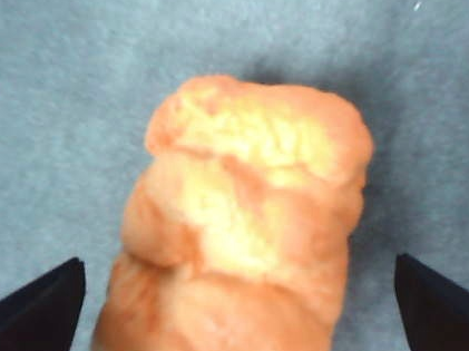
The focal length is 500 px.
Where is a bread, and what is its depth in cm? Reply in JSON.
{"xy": [222, 310], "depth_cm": 10.5}
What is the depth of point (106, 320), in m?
0.112
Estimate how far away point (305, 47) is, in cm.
15.4
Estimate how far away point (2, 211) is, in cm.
15.7
